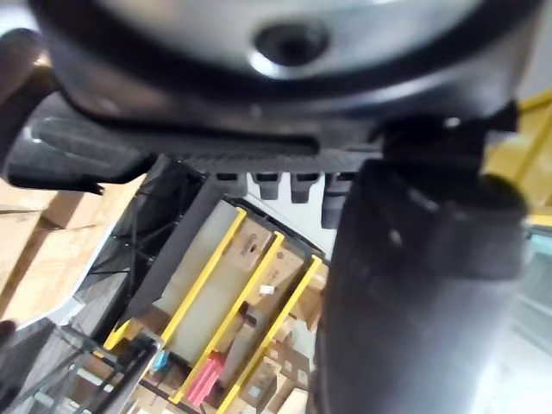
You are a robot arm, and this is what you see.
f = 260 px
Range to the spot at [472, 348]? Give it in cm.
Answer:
4.6 cm.
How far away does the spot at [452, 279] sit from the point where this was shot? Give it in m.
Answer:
0.042 m.
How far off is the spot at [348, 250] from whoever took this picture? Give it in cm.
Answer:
5.7 cm.
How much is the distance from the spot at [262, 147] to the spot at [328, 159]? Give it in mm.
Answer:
18 mm.
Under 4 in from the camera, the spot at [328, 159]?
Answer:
Yep.
